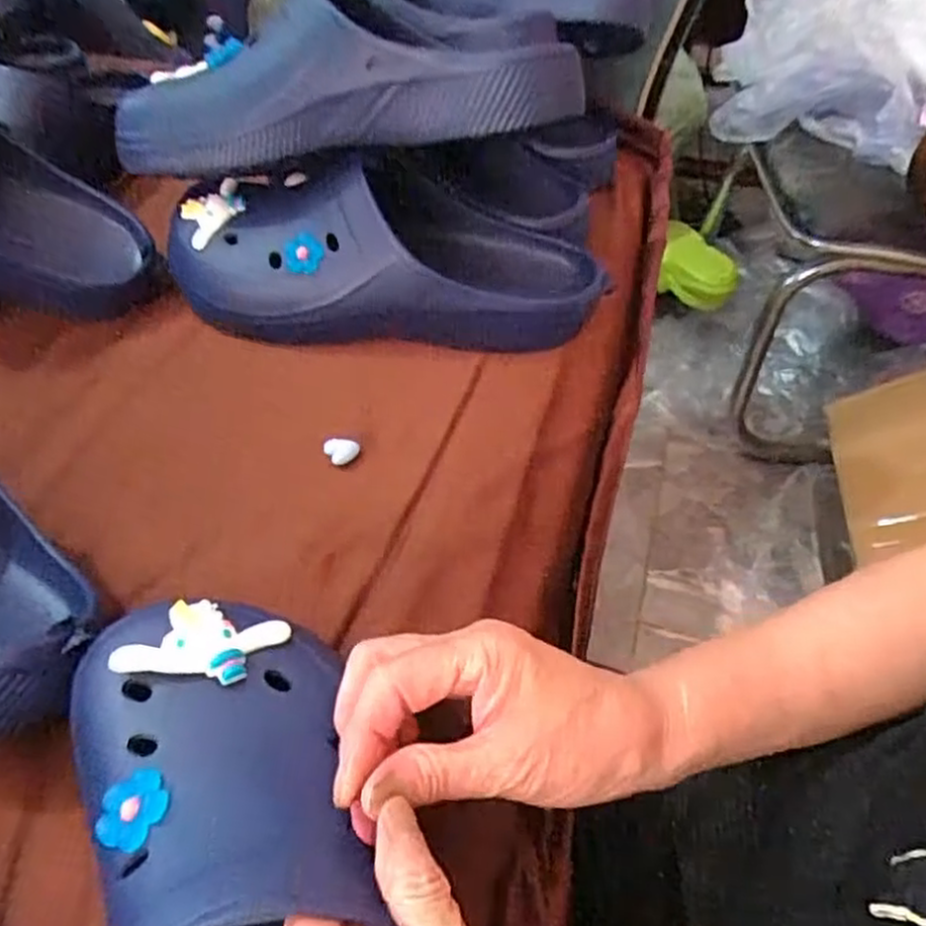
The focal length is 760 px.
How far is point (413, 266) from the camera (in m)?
0.46
